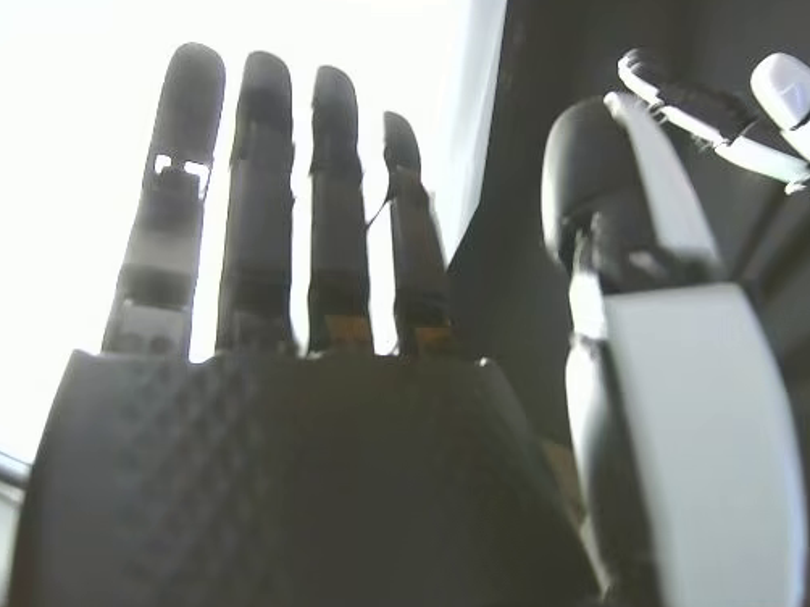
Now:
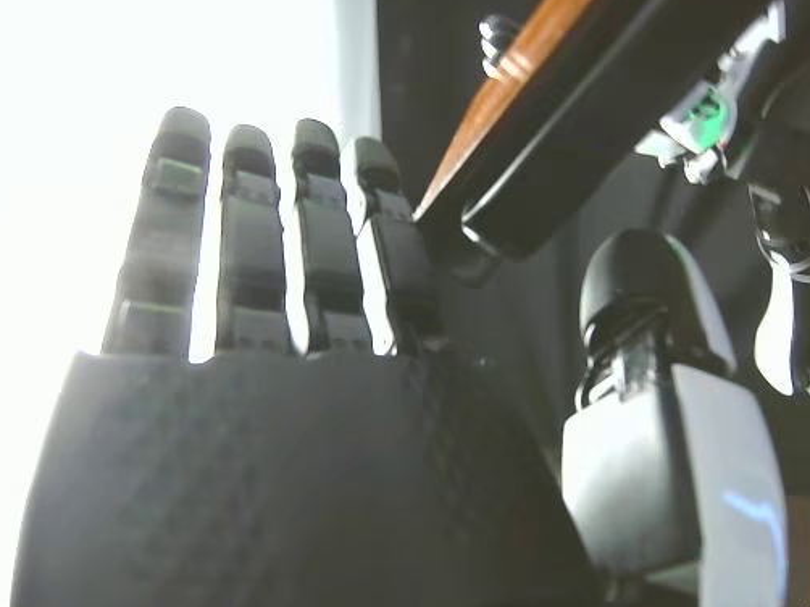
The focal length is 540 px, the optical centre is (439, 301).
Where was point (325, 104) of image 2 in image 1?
[452, 99]
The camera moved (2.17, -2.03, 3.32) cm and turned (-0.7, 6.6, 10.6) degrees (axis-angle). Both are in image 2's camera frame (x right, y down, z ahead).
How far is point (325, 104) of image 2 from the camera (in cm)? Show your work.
Same point in image 1: (452, 99)
Lens distortion: small
Without the rotation = (452, 99) rotated by (0.7, -6.6, -10.6) degrees = (351, 97)
Disparity in x = 351 - 325 = 26 px
Pixels from centre = 351 - 439 = -88 px
Depth = (focal length * move right - pixels from centre * move ahead) / disparity = (540 * 2.17 - (-88) * 3.32) / 26 = (1171.8 - (-292.16)) / 26 = 1463.96 / 26 = 56.3 cm
